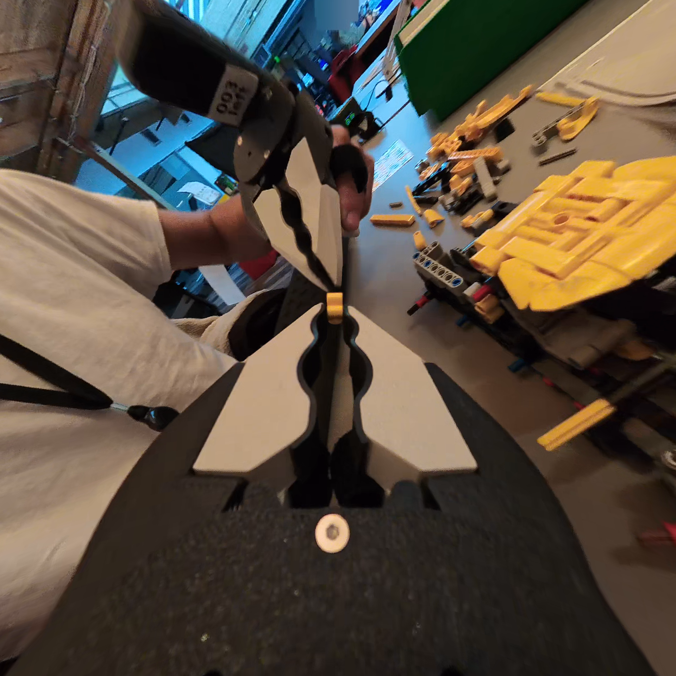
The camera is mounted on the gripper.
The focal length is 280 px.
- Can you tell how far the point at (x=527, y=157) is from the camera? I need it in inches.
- 9.5in.
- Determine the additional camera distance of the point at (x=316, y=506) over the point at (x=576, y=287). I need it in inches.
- 3.7in.
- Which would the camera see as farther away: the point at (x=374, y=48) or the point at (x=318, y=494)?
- The point at (x=374, y=48).
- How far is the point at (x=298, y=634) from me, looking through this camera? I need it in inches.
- 1.5in.
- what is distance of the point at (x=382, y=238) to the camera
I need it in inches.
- 13.2in.
